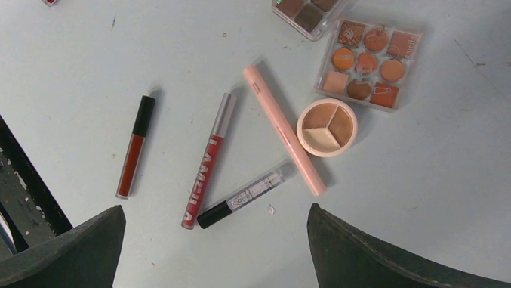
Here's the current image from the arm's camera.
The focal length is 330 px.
Operator: If a crop box centered on the round compact seen at (327, 123) were slid until it was centered on the red gloss tube seen at (218, 133), would it slide left or right? Return JSON.
Robot: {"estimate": "left"}
Operator: If the round compact seen at (327, 123) were shoved sideways into the red gloss tube seen at (218, 133), which side of the round compact seen at (327, 123) would take the hit, left or right, as the camera sees it? Return JSON.
Robot: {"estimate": "left"}
